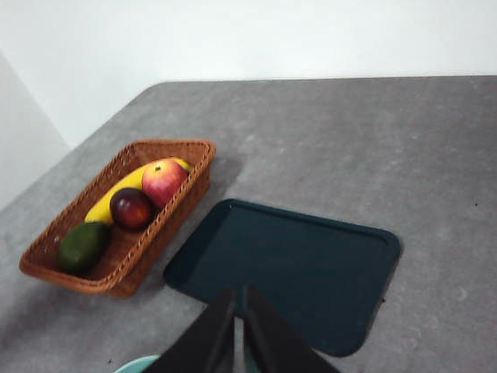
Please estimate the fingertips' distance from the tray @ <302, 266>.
~14.5 in
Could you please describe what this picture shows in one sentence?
A wicker basket of fruit sits beside an empty dark tray on a grey surface, with part of a teal rounded item and the blurry dark gripper at the bottom edge.
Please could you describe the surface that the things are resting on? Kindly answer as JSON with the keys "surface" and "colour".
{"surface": "flat, mottled tabletop-like surface", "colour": "grey"}
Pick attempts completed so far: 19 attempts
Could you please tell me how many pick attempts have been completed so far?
19 attempts
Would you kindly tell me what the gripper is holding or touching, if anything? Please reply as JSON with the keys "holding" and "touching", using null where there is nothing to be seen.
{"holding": null, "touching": null}
